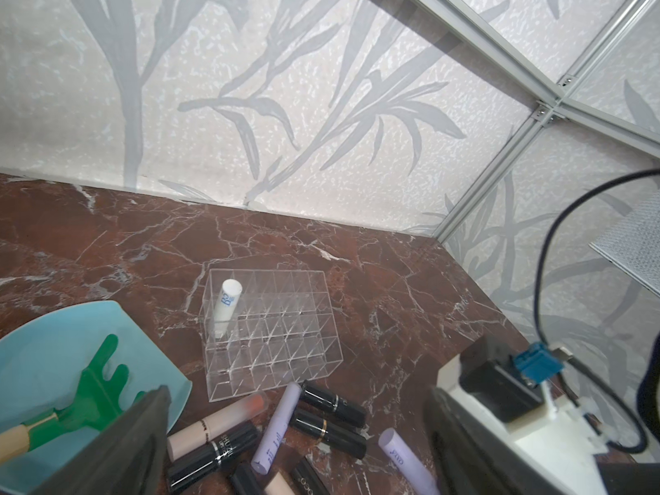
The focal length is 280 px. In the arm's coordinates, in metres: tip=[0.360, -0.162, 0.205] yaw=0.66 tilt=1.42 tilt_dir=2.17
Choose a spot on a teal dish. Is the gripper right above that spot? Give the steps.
Teal dish: at (22, 378)
Where the gripper would land: below the image
Error right in the image ≈ -0.159 m
Error up in the image ≈ 0.073 m
Image right, in the arm's axes = (cos(yaw), sin(yaw)) = (cos(0.66), sin(0.66)) = (0.790, 0.613)
Image up, in the arm's axes = (-sin(yaw), cos(yaw)) = (-0.613, 0.790)
Move = error right · image right + error up · image up = -0.159 · (0.790, 0.613) + 0.073 · (-0.613, 0.790) = (-0.170, -0.040) m
Target = tip + move = (0.360, -0.162) + (-0.170, -0.040) = (0.190, -0.202) m
Distance to move = √((-0.170)² + (-0.040)²) = 0.175 m
Lined up (within 0.02 m)? 0.175 ≥ 0.02, so no
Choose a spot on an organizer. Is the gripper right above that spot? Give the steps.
Organizer: at (277, 346)
Where the gripper would land: below the image
Error right in the image ≈ 0.053 m
Error up in the image ≈ 0.151 m
Image right, in the arm's axes = (cos(yaw), sin(yaw)) = (cos(0.66), sin(0.66)) = (0.790, 0.613)
Image up, in the arm's axes = (-sin(yaw), cos(yaw)) = (-0.613, 0.790)
Move = error right · image right + error up · image up = 0.053 · (0.790, 0.613) + 0.151 · (-0.613, 0.790) = (-0.051, 0.152) m
Target = tip + move = (0.360, -0.162) + (-0.051, 0.152) = (0.309, -0.010) m
Distance to move = √((-0.051)² + 0.152²) = 0.160 m
Lined up (within 0.02 m)? 0.160 ≥ 0.02, so no
